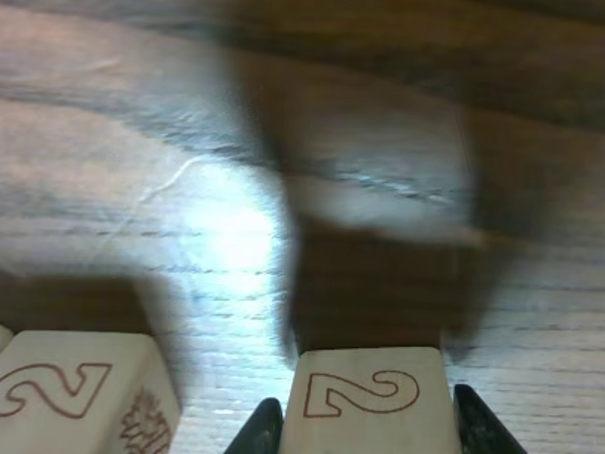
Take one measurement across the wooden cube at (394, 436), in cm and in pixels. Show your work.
Physical size: about 2.9 cm
Opposite edges: (281, 436), (457, 436)
Size in pixels = 457 - 281 = 176 px
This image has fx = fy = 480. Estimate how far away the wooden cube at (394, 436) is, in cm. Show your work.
Distance = focal length * physical size / size in pixels = 480 * 2.9 / 176 = 7.9 cm
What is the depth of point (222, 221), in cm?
8.4
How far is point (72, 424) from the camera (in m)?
0.08
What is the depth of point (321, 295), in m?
0.09
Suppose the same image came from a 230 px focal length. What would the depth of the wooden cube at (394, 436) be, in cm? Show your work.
Distance = focal length * physical size / size in pixels = 230 * 2.9 / 176 = 3.8 cm
